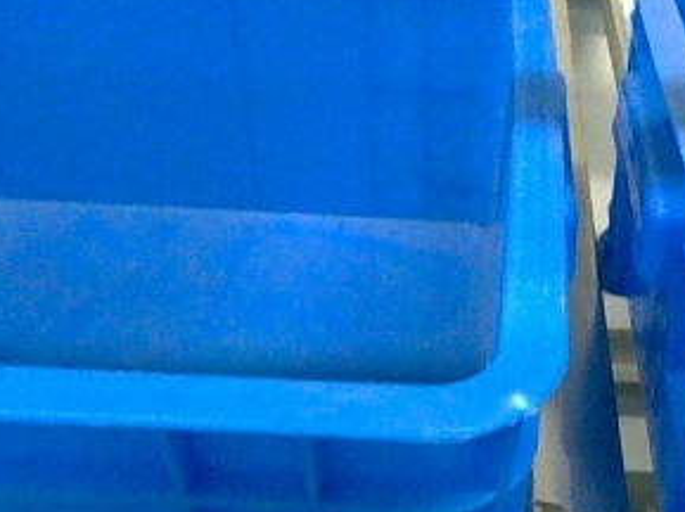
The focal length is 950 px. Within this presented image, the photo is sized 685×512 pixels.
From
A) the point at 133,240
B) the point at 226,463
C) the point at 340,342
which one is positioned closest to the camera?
the point at 226,463

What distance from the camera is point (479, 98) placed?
0.478 m

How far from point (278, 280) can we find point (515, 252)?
27.9 cm

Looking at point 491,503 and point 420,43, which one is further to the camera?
point 420,43

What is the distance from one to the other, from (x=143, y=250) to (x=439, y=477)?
0.354 meters

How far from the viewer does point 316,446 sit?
0.197 meters

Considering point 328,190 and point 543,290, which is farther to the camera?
point 328,190

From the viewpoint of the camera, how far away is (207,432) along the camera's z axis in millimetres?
192

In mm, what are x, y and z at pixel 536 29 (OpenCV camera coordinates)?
(72, -84, 356)

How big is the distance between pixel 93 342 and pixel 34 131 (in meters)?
0.128

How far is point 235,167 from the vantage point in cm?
53.0

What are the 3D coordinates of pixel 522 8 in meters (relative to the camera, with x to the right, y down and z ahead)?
(0.070, -0.095, 0.369)

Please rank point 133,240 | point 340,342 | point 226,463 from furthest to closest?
point 133,240 > point 340,342 > point 226,463

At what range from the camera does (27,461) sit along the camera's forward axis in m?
0.212

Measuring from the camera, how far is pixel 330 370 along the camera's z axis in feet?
1.460

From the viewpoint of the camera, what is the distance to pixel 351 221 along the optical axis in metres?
0.533

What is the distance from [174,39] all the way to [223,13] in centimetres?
3.0

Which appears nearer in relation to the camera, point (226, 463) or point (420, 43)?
point (226, 463)

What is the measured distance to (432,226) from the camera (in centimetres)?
52.2

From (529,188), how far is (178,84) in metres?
0.286

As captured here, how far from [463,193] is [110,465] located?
33.2 cm

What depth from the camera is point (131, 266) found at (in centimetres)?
51.8

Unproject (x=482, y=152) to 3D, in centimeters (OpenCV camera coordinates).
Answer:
(7.3, -5.3, 49.5)
